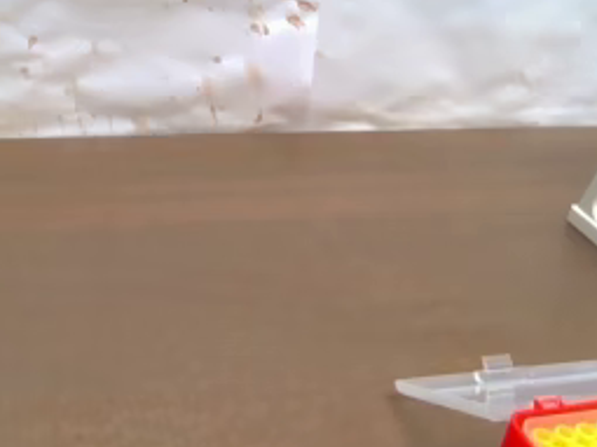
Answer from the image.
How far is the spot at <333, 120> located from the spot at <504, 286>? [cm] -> 24.8 cm.
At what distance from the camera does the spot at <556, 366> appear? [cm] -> 41.8 cm.
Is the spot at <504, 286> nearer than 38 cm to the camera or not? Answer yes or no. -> No.
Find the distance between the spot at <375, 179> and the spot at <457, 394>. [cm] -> 24.5 cm.
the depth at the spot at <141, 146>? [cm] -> 59.9 cm.
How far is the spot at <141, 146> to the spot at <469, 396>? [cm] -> 33.3 cm.
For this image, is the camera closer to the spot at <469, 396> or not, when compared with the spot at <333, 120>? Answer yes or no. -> Yes.
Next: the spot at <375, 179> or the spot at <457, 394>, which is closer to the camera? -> The spot at <457, 394>.
